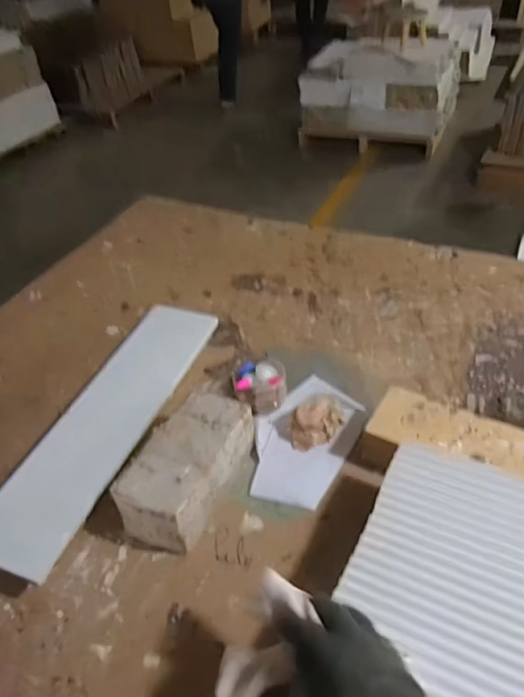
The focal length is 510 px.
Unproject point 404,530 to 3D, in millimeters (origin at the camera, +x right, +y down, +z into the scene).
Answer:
(172, 221, 607)

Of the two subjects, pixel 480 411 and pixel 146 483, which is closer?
pixel 146 483

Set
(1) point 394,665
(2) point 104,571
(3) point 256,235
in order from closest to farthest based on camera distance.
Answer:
(1) point 394,665, (2) point 104,571, (3) point 256,235

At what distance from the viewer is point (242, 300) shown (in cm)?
112.2

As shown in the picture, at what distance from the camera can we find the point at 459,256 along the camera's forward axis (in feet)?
3.724

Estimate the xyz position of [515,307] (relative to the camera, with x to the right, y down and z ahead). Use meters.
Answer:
(0.495, -0.079, 1.013)

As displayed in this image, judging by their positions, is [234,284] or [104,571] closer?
[104,571]

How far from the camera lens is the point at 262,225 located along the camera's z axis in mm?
1326

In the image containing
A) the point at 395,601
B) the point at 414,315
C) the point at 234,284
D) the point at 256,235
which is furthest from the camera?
the point at 256,235

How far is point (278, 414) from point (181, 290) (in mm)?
425

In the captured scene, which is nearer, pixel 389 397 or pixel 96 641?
pixel 96 641

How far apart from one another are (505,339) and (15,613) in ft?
2.990

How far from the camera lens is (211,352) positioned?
1013 mm

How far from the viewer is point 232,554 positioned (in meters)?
0.698

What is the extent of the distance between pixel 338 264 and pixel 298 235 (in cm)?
15.3

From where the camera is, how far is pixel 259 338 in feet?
3.398

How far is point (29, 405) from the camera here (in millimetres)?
940

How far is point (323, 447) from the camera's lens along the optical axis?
0.828 metres

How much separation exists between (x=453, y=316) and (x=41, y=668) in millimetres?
893

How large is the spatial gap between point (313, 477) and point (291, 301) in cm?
43.3

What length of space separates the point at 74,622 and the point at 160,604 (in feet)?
0.364

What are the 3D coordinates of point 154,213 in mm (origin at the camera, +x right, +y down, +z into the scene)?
(-295, -370, 1448)

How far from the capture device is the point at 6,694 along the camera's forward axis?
0.576 metres
